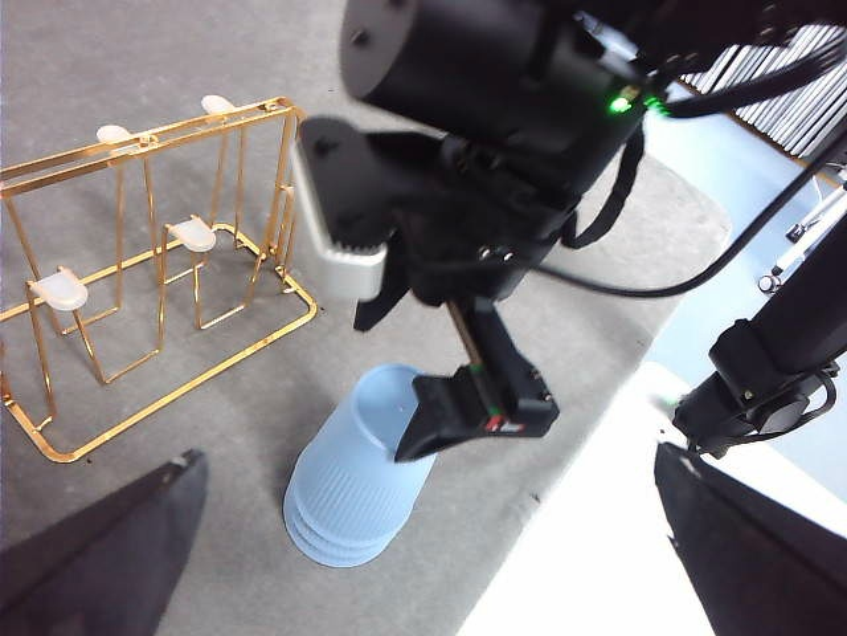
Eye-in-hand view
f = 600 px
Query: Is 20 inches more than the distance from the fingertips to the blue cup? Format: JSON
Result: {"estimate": true}
